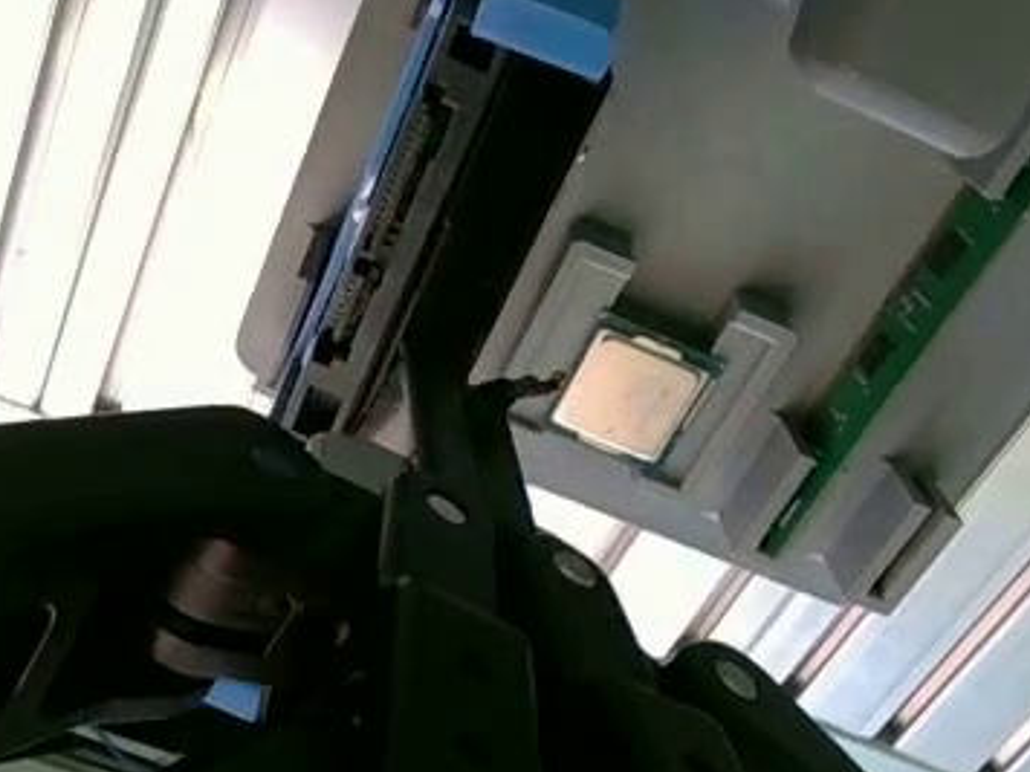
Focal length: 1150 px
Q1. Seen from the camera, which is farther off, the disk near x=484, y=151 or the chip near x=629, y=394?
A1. chip

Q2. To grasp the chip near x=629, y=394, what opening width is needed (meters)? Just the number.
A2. 0.031

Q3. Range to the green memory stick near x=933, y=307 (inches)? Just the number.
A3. 10.9

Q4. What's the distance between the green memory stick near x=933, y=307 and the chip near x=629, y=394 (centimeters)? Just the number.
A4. 7.5

